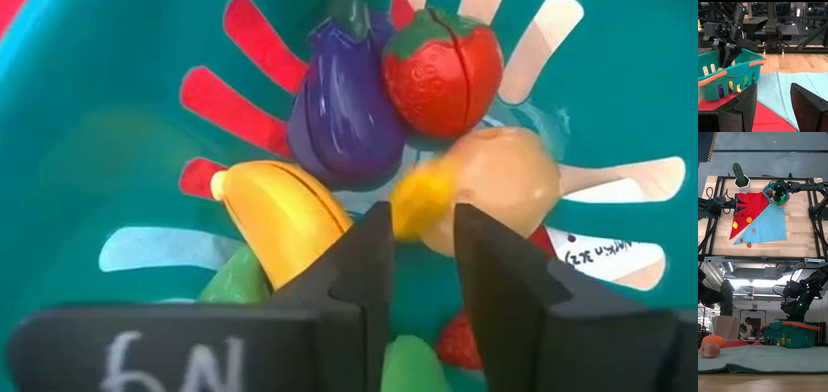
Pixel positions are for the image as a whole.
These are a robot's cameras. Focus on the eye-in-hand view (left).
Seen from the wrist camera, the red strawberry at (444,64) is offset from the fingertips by 1.1 cm to the right.
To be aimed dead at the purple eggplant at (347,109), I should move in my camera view up.
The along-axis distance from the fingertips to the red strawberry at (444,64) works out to 4.7 cm.
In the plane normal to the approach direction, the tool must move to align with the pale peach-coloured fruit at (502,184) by 2.9 cm to the right and 0.1 cm up.
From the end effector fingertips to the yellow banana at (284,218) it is 5.1 cm.
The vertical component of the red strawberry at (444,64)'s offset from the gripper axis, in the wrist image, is 3.8 cm up.
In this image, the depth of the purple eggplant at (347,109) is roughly 15.0 cm.
